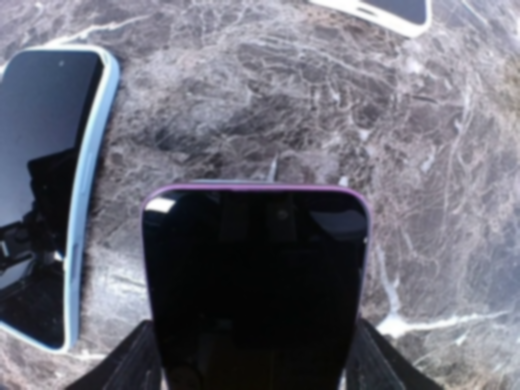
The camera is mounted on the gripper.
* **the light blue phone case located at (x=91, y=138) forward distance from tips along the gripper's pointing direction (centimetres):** 3.8
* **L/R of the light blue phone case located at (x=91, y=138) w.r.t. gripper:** left
